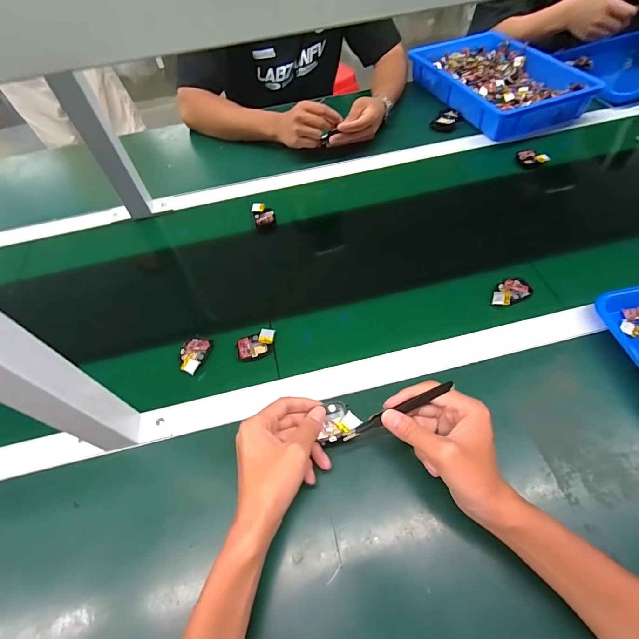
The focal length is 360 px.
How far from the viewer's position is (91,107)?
0.527 m

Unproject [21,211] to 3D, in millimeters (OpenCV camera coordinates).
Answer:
(-705, -256, 852)

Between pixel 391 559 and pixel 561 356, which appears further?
pixel 561 356

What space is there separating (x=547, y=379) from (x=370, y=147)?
582 millimetres

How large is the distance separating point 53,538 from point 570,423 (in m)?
0.584

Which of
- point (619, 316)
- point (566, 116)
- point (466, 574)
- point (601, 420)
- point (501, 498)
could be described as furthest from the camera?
point (566, 116)

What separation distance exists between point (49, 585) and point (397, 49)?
1116 millimetres

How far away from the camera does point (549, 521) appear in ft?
0.991

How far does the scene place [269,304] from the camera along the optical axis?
111.1 cm

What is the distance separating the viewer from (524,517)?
0.302 m

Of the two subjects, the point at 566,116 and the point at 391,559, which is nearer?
the point at 391,559

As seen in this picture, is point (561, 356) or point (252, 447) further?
point (561, 356)

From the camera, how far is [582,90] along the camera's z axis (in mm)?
709

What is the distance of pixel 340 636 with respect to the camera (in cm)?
32.3

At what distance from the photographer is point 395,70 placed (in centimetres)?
82.7

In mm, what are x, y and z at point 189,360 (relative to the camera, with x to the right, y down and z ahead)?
(-173, 55, 480)

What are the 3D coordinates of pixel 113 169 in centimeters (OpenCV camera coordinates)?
(-34.1, -24.8, 59.5)

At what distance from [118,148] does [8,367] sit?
0.451m

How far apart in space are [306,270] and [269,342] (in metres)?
0.673

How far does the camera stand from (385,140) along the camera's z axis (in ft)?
2.518

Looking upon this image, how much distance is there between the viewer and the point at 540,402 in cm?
42.0

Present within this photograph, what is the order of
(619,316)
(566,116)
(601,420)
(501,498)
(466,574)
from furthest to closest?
1. (566,116)
2. (619,316)
3. (601,420)
4. (466,574)
5. (501,498)

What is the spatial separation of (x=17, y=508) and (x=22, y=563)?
54mm
